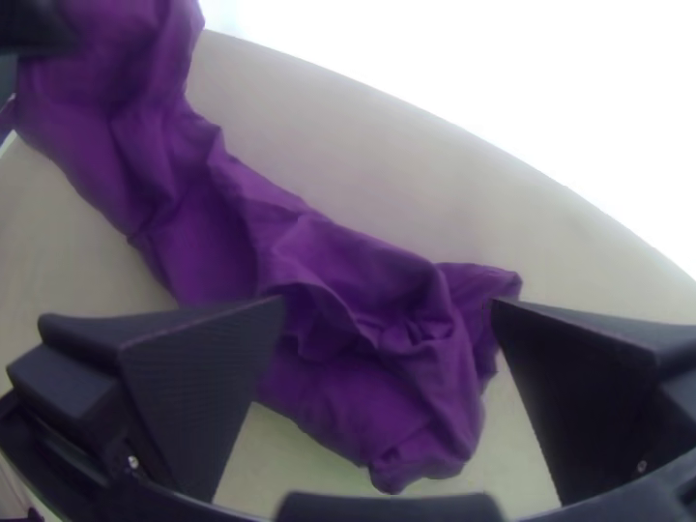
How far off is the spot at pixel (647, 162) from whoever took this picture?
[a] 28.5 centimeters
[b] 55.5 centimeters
[a]
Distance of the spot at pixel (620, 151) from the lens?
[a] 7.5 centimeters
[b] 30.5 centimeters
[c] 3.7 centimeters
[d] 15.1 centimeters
[b]
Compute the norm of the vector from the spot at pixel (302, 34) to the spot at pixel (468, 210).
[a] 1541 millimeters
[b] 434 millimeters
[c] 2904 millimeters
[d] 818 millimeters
[b]
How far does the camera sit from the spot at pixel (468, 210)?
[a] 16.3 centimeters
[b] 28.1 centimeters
[b]
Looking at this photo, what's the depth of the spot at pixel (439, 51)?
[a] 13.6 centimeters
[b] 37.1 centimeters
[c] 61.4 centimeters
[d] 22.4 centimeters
[b]
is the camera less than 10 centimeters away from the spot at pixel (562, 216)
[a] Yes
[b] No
[b]
